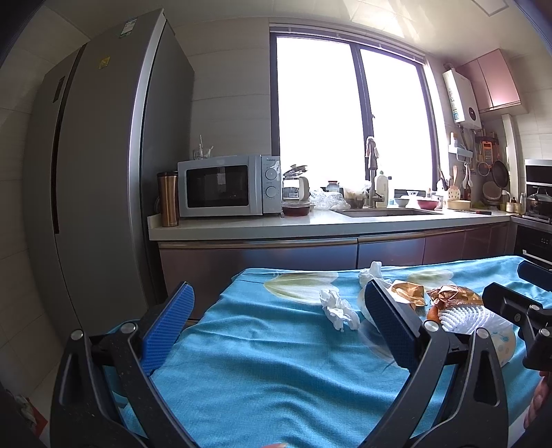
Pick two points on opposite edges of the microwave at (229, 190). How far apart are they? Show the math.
True span ~ 24.4 cm
Opposite edges: (229, 155), (230, 215)
Span in the image = sqrt((230 - 229)**2 + (215 - 155)**2) = 60 px
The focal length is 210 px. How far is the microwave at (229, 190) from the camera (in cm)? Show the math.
Depth = focal length * true span / span in the image = 210 * 24.4 / 60 = 85.4 cm
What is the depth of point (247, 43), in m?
1.06
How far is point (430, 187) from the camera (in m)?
1.44
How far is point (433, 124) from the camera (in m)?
1.35
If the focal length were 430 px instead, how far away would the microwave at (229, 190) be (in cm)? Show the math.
Depth = focal length * true span / span in the image = 430 * 24.4 / 60 = 174.9 cm
